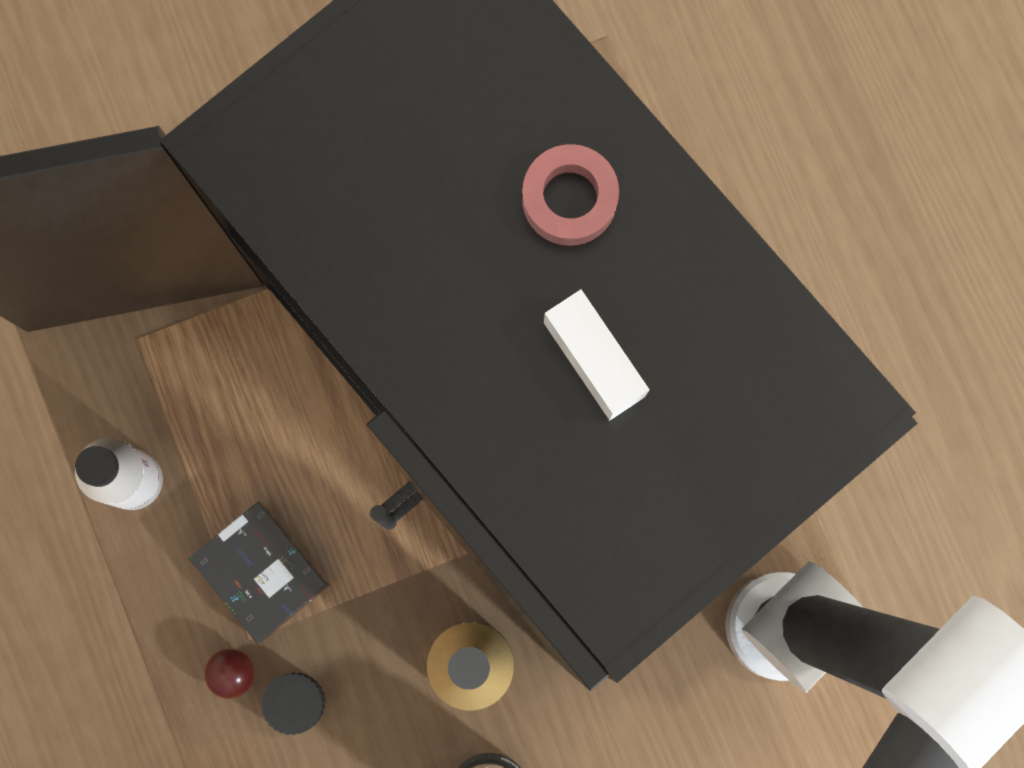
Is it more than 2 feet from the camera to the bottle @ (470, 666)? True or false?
true

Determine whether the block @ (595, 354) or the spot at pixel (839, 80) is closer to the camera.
the block @ (595, 354)

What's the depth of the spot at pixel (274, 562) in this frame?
4.7 feet

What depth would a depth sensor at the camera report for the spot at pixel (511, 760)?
4.7 feet

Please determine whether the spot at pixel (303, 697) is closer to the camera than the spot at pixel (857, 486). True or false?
true

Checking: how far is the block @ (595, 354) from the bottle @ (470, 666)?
1.2 feet

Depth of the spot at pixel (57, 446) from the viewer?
7.2 feet

